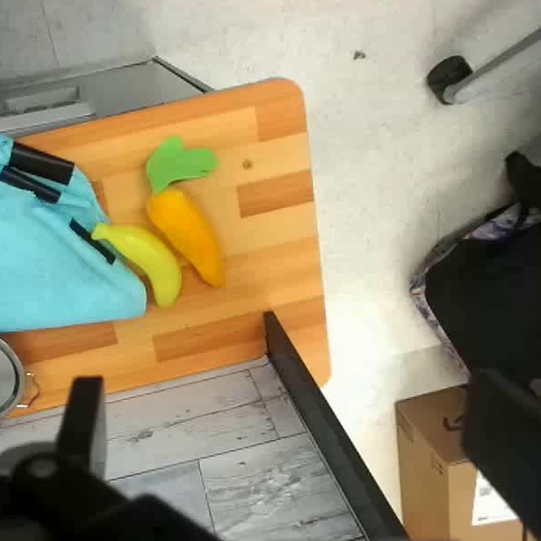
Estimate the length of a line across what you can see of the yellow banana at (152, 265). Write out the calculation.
Real size ≈ 7.8 cm
Endpoints: (114, 224), (179, 294)
Size in the image = √((179 − 114)² + (294 − 224)²) = 96 px
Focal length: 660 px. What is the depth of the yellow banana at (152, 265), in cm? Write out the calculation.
Distance from the camera = focal length × real size / size in the image = 660 × 7.8 / 96 = 53.6 cm
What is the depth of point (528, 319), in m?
1.024
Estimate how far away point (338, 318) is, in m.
1.241
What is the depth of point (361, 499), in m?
0.413
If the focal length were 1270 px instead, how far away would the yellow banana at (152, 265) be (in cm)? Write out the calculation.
Distance from the camera = focal length × real size / size in the image = 1270 × 7.8 / 96 = 103.2 cm
